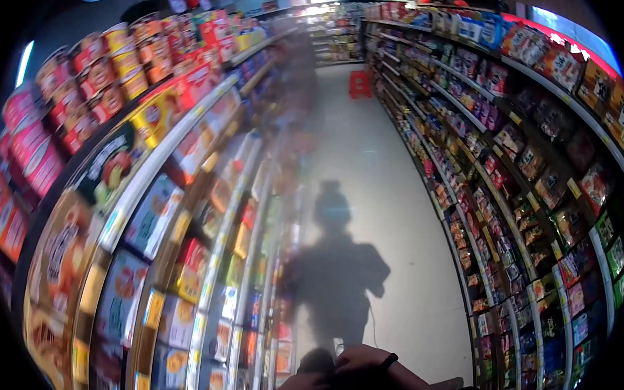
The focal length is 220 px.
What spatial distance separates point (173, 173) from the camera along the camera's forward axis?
51.6 centimetres

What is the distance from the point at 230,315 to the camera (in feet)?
2.226

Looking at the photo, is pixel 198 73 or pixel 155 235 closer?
pixel 155 235

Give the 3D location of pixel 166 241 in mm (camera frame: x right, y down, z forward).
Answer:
(-370, 119, 445)

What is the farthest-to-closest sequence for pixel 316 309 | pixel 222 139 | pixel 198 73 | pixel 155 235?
pixel 316 309 → pixel 222 139 → pixel 198 73 → pixel 155 235

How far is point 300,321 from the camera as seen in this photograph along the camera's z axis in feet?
4.394

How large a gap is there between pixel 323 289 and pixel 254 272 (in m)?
0.855

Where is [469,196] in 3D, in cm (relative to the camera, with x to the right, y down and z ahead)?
(112.7, 1.5, 123.8)

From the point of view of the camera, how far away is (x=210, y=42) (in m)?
0.695

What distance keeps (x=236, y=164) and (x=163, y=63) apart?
1.845 feet

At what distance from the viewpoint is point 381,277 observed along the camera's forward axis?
2.091 m

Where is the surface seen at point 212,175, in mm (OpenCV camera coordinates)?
(-354, -69, 701)

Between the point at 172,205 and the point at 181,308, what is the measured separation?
0.930ft

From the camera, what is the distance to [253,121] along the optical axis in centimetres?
106.6

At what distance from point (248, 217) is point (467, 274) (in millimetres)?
1530

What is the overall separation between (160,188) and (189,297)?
12.25 inches

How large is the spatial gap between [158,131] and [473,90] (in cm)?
167.1

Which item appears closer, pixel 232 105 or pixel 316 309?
pixel 232 105

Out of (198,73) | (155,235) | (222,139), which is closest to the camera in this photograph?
(155,235)

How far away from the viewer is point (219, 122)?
2.388ft

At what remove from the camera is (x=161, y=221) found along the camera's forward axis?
44.7cm

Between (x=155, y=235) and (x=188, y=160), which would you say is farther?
(x=188, y=160)

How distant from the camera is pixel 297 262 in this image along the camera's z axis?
4.868ft
